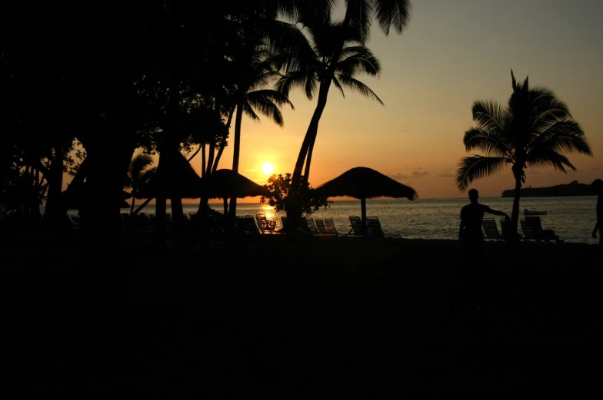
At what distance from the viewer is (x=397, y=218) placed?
74.4 m

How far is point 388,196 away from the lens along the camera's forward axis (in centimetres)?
2084

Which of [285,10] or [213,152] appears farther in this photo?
[213,152]

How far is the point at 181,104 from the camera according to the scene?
1205 cm

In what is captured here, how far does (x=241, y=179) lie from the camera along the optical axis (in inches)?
822

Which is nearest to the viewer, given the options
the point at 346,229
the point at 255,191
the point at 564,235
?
the point at 255,191

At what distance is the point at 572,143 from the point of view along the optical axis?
20969mm

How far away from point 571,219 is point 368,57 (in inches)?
1813

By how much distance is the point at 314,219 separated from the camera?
25.0 m

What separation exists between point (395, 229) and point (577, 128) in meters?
23.3

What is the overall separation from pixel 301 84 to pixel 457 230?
20384mm

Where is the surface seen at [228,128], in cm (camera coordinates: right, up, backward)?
(-190, 185, -1427)

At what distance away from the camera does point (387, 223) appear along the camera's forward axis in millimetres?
57906

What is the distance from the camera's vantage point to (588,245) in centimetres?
1661

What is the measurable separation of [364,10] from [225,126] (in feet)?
30.8

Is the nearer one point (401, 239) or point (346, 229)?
point (401, 239)

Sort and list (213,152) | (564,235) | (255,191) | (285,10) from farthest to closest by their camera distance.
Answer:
(564,235) → (213,152) → (255,191) → (285,10)

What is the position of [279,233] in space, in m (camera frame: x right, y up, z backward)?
(-1.07, -1.62, -27.00)

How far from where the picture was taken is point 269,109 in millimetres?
28734

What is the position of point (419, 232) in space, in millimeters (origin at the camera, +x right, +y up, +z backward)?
(8355, -2286, -39125)

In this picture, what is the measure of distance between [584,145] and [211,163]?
52.8 ft

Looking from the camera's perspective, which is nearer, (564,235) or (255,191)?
(255,191)

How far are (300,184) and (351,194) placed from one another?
8.77 ft
